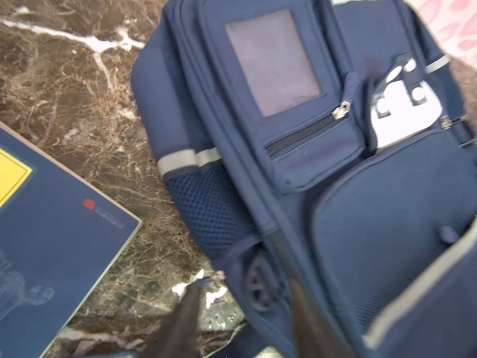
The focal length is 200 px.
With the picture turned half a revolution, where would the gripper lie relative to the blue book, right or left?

left

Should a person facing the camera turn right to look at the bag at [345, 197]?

no

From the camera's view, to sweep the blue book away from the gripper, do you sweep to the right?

no

